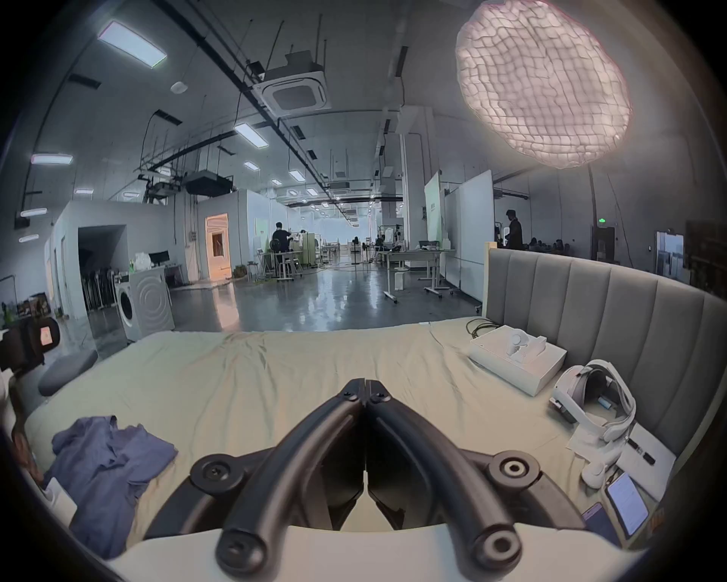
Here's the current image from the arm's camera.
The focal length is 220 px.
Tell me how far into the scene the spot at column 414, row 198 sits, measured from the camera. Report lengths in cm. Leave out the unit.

562.7

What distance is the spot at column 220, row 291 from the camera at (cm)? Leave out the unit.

457.6

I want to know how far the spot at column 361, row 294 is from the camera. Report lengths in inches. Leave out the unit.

147.9

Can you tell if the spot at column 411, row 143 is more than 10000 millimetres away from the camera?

No

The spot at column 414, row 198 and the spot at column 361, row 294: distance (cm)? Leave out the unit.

357.6

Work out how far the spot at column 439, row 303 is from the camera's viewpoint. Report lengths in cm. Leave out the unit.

302.4

